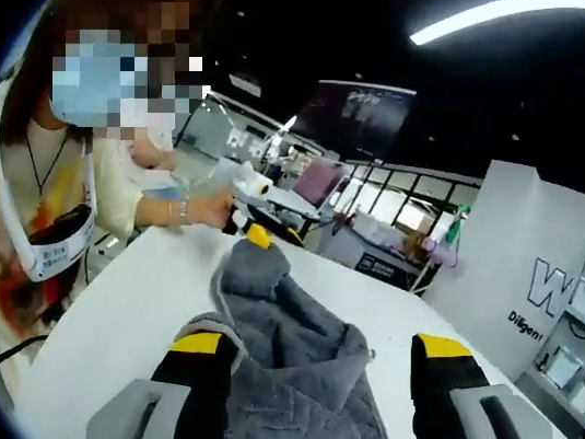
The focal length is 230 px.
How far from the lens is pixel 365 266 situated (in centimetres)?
238.8

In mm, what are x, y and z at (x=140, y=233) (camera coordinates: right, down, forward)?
(-338, 26, 432)

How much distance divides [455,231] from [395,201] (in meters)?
2.86

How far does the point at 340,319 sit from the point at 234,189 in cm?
36.1

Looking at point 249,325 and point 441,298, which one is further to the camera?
point 441,298

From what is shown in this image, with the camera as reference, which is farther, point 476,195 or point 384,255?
point 476,195

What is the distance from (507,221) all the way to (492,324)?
1189mm

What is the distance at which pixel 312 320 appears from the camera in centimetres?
38.4

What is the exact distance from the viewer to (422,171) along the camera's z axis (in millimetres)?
4273

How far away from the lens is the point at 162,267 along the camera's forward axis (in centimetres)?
34.1

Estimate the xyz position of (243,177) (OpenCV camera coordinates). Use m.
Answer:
(-0.100, -0.084, 0.455)

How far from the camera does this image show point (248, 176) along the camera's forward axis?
0.46 meters

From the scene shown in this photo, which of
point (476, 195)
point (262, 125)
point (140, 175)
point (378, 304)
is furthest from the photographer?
point (262, 125)

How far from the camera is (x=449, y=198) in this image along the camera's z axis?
346.1 centimetres

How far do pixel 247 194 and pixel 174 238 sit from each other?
0.628 ft

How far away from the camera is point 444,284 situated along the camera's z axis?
7.451 feet

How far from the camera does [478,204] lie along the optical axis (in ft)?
7.25

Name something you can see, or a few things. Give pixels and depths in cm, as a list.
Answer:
- table (139, 308): 23.3 cm
